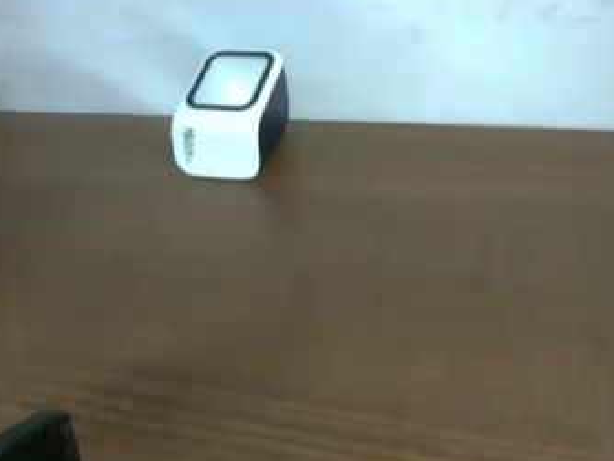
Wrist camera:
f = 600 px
how about pixel [136, 169], is it farther than 100 centimeters from the camera
Answer:
no
Please tell me the depth of the scanner as seen from the camera.
Answer:
Approximately 56.4 centimeters.
